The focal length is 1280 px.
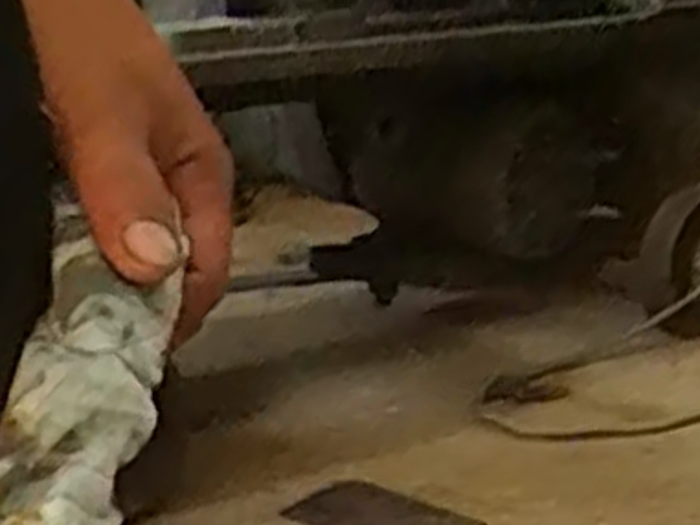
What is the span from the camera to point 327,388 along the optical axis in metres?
1.178

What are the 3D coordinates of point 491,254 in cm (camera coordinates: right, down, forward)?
(14.6, -0.8, 133.4)

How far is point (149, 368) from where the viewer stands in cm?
33.7

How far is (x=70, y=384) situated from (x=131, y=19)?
0.131 m

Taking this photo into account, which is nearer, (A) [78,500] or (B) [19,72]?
(A) [78,500]

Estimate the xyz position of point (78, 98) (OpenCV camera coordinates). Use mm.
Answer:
(-77, -46, 366)

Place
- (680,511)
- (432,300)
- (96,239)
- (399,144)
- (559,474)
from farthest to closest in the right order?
(399,144)
(432,300)
(559,474)
(680,511)
(96,239)

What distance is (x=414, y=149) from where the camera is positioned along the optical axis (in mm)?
1392

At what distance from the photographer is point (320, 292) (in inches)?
54.27

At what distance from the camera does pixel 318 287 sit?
4.566 feet

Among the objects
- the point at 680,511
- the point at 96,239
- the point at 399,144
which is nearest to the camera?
the point at 96,239

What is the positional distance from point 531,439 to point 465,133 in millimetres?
468

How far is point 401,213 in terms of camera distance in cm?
143.4

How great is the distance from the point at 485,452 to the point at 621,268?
57.7cm

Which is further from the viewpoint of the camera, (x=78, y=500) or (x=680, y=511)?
(x=680, y=511)

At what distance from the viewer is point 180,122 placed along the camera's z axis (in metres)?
0.393

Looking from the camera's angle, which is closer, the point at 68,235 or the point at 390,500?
the point at 68,235

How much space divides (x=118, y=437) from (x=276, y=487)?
0.567 metres

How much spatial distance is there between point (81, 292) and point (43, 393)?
3.3 cm

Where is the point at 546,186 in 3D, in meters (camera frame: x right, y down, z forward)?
(0.191, -0.073, 1.259)

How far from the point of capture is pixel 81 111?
36.6 cm

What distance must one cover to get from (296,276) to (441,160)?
207 millimetres

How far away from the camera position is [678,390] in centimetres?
104.7
